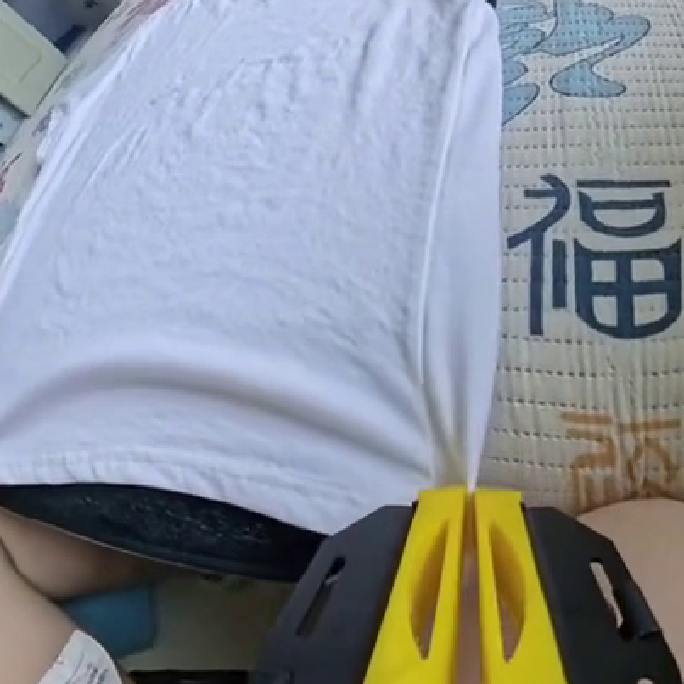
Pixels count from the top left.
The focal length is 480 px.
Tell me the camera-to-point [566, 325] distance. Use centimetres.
roughly 29.3 cm
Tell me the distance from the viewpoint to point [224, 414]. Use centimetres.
roughly 36.3 cm
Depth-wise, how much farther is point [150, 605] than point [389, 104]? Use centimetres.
roughly 69.8 cm
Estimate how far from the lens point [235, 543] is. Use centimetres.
roughly 35.7 cm
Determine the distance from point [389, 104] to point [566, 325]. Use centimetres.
roughly 25.3 cm
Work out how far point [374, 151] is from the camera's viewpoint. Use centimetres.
roughly 39.2 cm
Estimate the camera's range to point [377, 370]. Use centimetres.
roughly 31.9 cm
